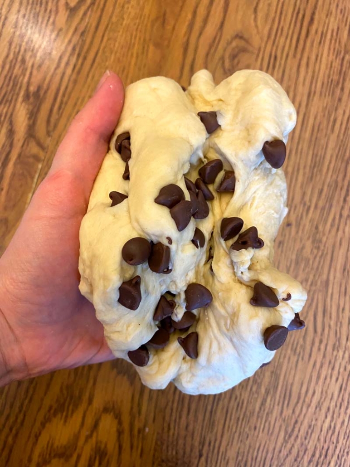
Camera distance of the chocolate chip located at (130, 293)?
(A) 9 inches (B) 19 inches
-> (A)
